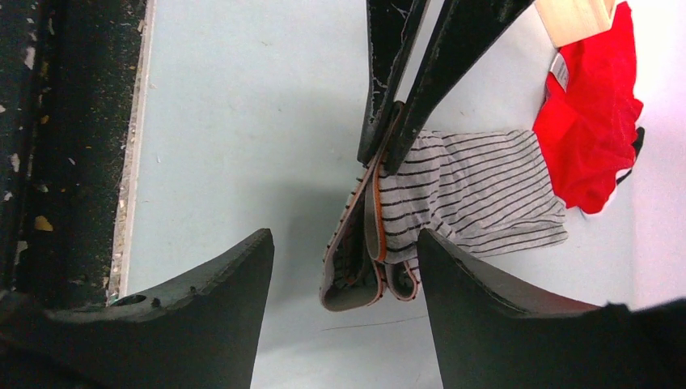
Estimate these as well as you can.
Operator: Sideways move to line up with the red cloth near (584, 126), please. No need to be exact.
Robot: Right: 25 centimeters
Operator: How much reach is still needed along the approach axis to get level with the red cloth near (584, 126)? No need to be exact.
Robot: Around 20 centimeters
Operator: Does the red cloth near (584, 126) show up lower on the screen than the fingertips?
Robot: No
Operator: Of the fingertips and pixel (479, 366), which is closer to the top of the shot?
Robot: The fingertips
